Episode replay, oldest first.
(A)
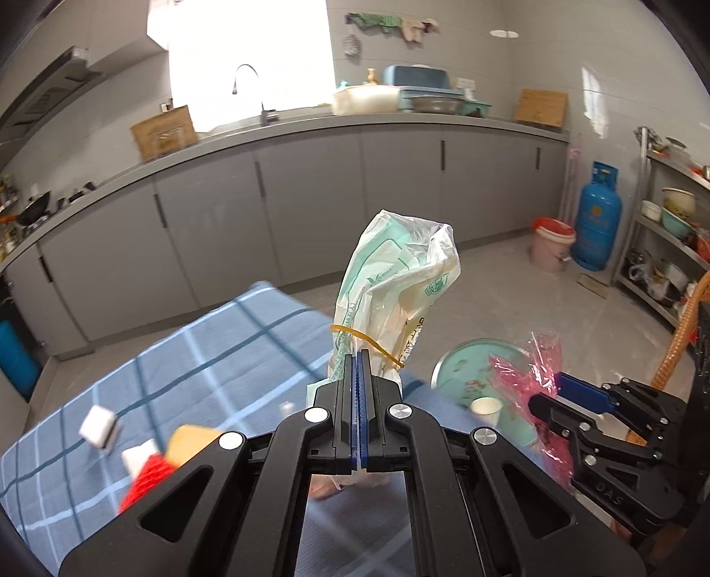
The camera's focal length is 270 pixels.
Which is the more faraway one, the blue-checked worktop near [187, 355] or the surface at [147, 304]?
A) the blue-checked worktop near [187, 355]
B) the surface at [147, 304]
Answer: B
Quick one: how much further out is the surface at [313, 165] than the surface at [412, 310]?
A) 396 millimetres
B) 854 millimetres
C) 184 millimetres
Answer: B
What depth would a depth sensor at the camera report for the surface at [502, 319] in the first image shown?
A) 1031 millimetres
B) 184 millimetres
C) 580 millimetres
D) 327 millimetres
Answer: A
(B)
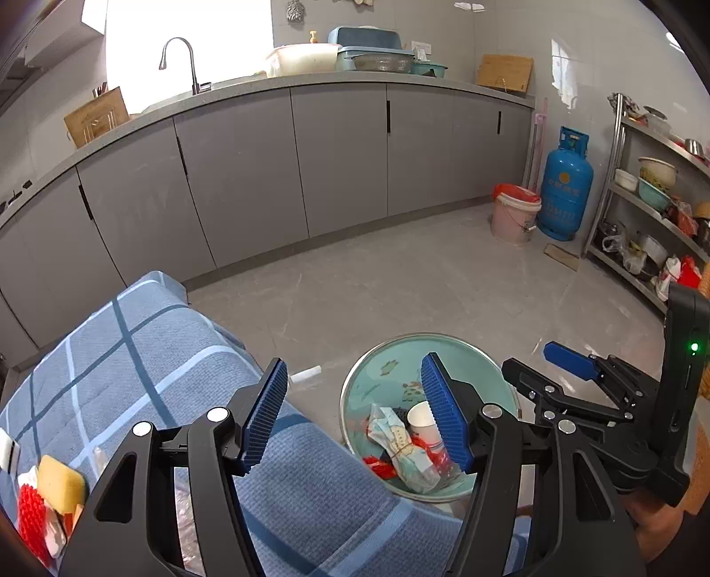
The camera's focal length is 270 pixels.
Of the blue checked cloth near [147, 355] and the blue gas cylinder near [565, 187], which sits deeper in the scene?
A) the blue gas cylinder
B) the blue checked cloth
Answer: A
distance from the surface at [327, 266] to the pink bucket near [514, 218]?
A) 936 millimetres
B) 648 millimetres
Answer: A
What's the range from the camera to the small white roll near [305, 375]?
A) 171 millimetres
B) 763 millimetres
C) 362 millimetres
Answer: B
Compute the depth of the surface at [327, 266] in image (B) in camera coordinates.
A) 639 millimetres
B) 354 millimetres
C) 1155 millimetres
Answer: C
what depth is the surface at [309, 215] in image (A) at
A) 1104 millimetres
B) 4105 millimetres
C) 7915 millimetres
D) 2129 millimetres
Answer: A
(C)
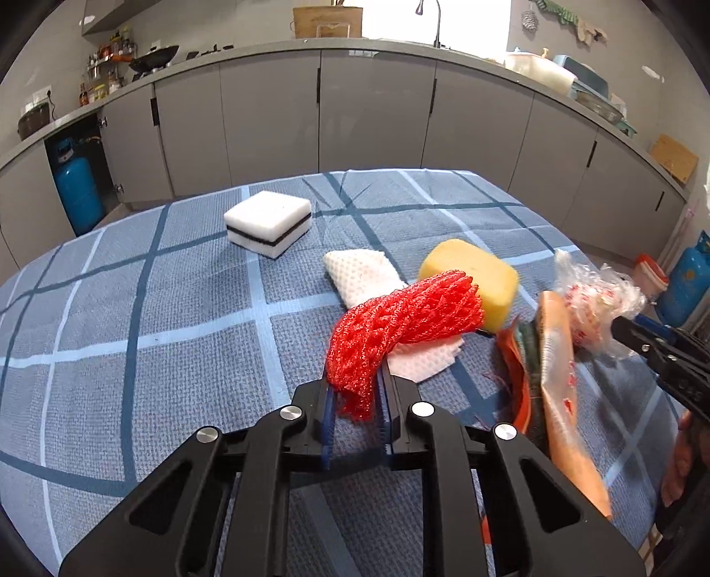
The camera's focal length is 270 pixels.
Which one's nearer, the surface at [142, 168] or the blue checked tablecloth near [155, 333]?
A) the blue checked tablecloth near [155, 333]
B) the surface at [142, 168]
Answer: A
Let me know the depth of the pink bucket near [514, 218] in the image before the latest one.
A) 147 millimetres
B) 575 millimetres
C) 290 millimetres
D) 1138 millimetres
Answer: D
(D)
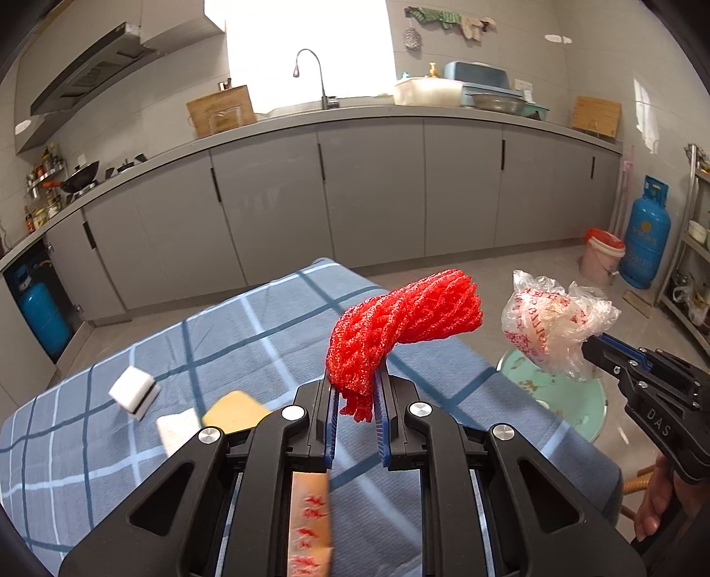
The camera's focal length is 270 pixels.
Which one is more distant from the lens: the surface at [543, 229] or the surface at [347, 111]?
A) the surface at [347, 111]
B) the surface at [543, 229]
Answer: B
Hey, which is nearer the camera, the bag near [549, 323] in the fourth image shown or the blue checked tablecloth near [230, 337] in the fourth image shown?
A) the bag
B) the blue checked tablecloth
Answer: A
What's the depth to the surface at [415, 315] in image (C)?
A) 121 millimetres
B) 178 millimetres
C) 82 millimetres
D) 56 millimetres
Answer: A
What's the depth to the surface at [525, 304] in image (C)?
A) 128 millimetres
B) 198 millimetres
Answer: B
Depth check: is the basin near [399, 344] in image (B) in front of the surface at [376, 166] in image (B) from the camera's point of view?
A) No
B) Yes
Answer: B
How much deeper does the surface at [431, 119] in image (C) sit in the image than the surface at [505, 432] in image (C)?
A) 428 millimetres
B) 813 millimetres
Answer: B
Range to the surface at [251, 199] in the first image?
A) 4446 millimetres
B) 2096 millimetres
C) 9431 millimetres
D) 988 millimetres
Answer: D
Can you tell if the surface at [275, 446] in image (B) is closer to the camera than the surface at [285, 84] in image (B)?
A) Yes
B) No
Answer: A
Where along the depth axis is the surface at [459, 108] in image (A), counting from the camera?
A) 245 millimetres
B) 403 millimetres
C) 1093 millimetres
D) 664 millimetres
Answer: C
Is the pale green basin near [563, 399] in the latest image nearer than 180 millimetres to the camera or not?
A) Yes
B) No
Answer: B
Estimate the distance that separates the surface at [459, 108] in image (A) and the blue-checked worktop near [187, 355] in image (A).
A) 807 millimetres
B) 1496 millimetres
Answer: B
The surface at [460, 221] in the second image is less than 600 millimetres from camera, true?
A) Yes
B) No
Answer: B
